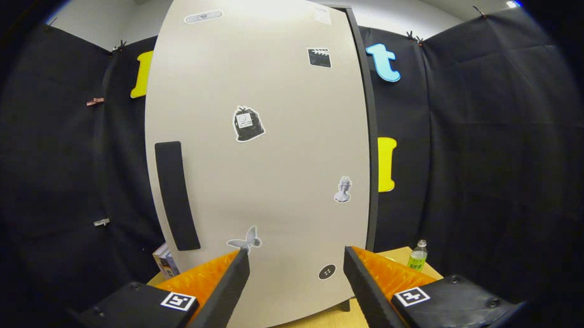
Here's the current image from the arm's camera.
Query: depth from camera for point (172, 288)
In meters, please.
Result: Point (172, 288) sits about 0.076 meters away.
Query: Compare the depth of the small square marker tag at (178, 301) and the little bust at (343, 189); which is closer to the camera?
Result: The small square marker tag is closer.
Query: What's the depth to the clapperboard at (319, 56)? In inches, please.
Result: The camera is 11.2 inches from the clapperboard at (319, 56).
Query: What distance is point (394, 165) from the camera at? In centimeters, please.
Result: Roughly 95.6 centimeters.
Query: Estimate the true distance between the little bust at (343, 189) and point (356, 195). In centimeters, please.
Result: Close to 3.1 centimeters.
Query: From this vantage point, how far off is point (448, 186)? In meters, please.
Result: It's roughly 0.849 meters from the lens.
